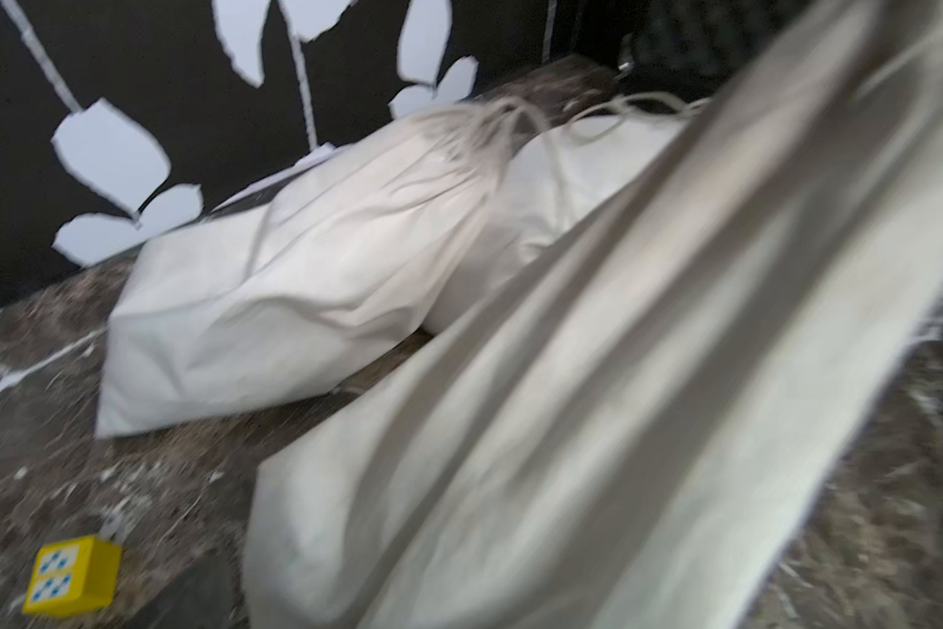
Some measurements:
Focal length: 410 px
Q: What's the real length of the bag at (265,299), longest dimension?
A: 10.7 inches
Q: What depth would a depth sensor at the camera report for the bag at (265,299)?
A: 8.6 inches
